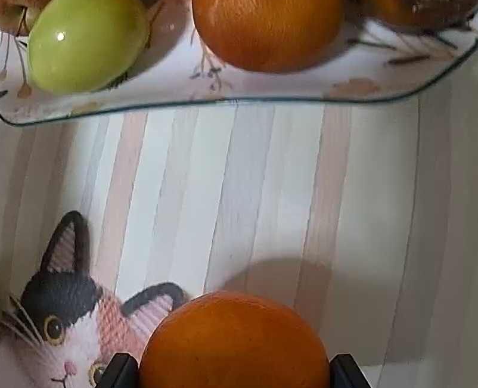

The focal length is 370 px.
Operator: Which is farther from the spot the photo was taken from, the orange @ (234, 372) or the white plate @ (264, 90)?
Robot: the white plate
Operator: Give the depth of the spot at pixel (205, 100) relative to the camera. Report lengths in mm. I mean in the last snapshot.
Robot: 138 millimetres
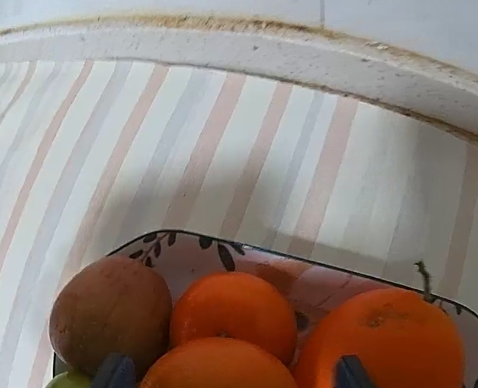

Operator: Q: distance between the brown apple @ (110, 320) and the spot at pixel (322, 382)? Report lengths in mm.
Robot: 99 millimetres
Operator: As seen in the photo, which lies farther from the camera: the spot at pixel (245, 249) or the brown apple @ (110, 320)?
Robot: the spot at pixel (245, 249)
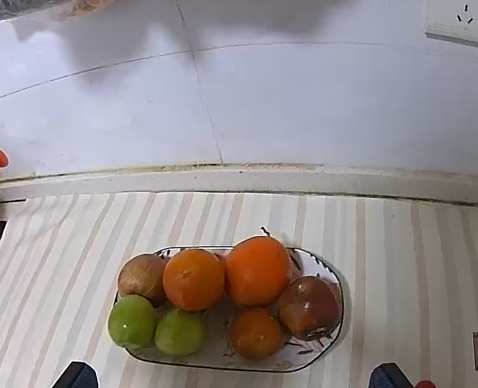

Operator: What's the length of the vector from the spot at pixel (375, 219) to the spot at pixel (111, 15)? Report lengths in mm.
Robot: 441 millimetres
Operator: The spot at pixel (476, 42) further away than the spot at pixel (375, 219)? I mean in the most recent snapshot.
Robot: no
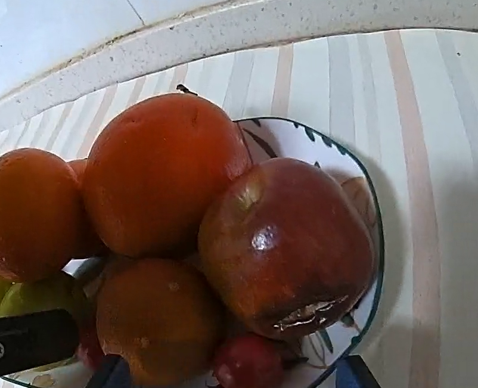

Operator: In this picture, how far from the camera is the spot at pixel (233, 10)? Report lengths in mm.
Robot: 279 millimetres
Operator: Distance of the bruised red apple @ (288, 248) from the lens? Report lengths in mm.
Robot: 117 millimetres
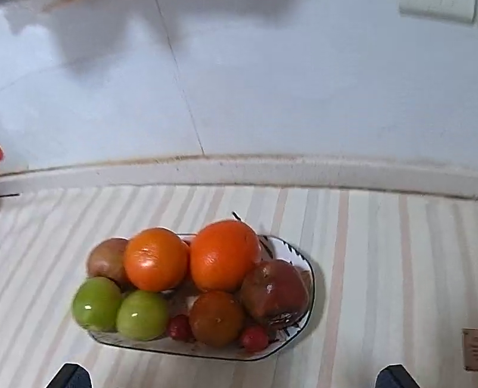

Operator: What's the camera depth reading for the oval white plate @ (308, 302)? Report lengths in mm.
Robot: 349 millimetres
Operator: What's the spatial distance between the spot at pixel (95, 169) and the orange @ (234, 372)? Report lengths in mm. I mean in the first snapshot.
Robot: 133 millimetres
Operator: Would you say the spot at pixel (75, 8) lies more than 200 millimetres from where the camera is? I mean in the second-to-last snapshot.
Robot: yes
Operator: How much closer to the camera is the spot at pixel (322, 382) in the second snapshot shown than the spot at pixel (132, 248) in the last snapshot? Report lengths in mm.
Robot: 240 millimetres
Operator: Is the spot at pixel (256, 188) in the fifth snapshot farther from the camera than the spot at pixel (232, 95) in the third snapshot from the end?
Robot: yes
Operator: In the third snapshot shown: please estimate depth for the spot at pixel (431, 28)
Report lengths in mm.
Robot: 341 millimetres
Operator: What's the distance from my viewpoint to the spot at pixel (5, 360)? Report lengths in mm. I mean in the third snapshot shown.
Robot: 429 millimetres
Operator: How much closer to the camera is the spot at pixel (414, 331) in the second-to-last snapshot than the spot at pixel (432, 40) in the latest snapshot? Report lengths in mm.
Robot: 209 millimetres
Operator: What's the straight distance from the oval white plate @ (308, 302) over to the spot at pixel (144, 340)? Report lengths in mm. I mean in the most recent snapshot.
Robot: 179 millimetres
